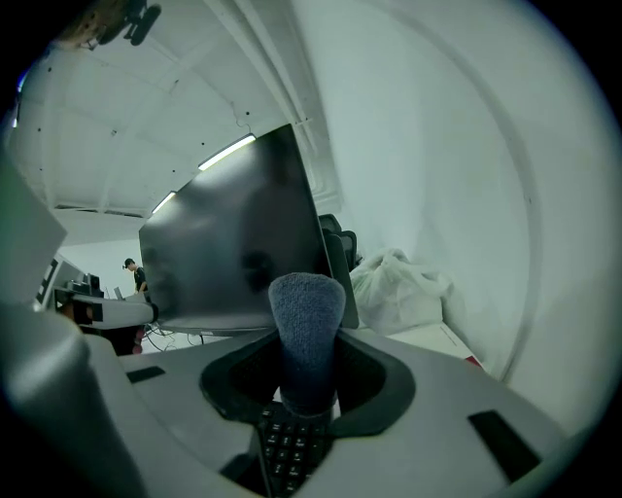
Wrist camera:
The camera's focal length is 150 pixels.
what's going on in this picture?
a fisheye view from a gripper shows a fuzzy blue-grey item held upright over a black keypad, with a big dark screen, a white wall and a person in the background.

Which one's nearer, the surface at (x=273, y=324) or the blue-grey cloth at pixel (x=305, y=312)? Answer in a sentence.
It looks like the blue-grey cloth at pixel (x=305, y=312) is nearer.

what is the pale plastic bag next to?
the white wall

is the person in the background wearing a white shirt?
no, the person in the background is wearing dark clothes.

